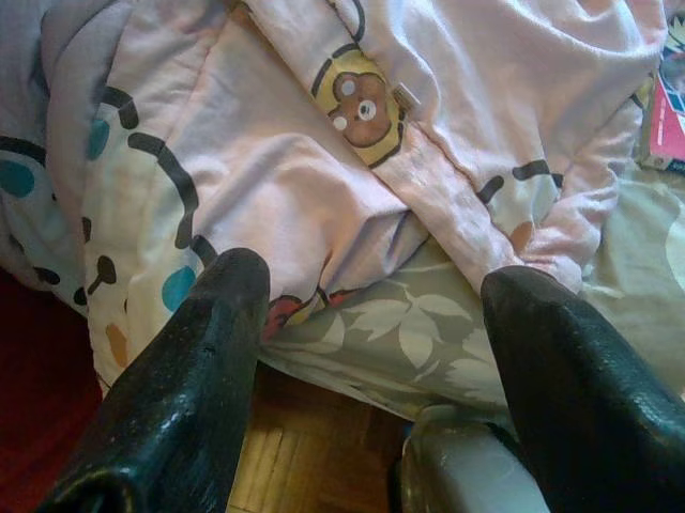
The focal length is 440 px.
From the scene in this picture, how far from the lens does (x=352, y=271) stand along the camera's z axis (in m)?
0.289

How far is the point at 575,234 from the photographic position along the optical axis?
296mm

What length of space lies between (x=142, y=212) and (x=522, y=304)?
23.9 centimetres

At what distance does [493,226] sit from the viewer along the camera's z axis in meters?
0.295

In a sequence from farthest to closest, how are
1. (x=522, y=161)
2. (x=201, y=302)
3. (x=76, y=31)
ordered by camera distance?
(x=522, y=161), (x=76, y=31), (x=201, y=302)

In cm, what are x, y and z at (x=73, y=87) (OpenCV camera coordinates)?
(-16.1, -9.9, 25.7)

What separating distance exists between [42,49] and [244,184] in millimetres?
143

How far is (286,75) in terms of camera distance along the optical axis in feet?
0.904

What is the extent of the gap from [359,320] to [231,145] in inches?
5.92

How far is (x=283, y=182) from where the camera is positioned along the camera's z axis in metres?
0.277

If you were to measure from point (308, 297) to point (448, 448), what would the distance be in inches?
6.07

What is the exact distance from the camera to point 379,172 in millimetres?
289

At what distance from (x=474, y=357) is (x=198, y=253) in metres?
0.206

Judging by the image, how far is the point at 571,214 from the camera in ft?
0.983

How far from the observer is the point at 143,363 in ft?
0.205

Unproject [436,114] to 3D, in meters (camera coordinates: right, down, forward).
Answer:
(0.062, -0.093, 0.290)

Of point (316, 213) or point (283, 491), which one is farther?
point (283, 491)

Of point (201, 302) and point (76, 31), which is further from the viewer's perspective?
point (76, 31)

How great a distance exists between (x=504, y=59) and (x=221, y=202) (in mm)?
213

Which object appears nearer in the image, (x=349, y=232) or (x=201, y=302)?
(x=201, y=302)

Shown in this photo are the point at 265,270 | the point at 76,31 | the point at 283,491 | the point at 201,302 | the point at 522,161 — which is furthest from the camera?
the point at 283,491

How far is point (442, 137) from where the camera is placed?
0.290 metres

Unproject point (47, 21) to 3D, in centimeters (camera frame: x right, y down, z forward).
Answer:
(-17.5, -13.7, 25.6)
